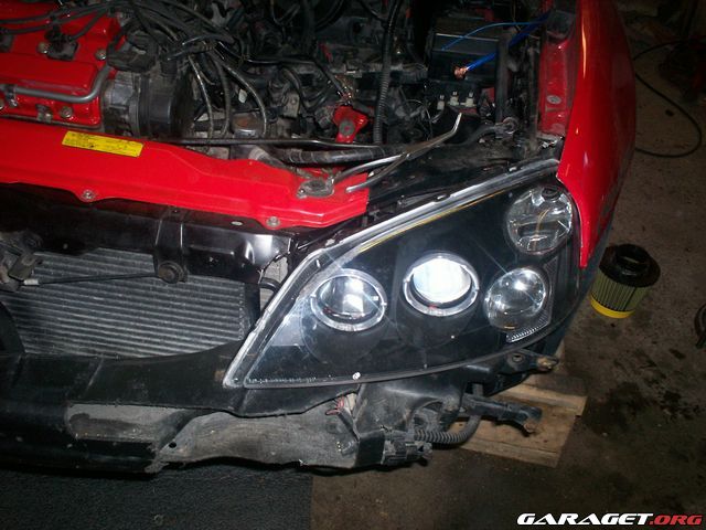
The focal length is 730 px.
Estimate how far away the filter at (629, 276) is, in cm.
181.5
